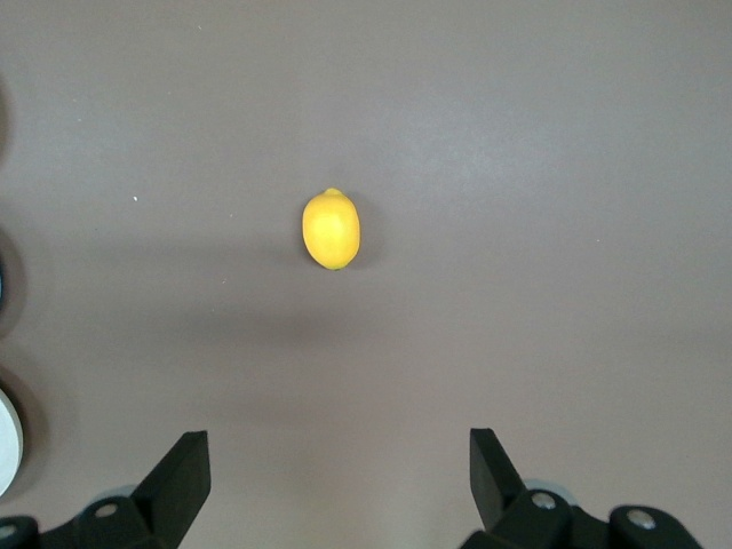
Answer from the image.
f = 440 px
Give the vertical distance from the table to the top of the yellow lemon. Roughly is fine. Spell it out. fifty-six millimetres
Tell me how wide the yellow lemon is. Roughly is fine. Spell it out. sixty-four millimetres
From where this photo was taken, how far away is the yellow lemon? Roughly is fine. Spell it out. four hundred eighty-two millimetres
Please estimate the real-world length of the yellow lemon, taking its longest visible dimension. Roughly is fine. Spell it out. ninety millimetres
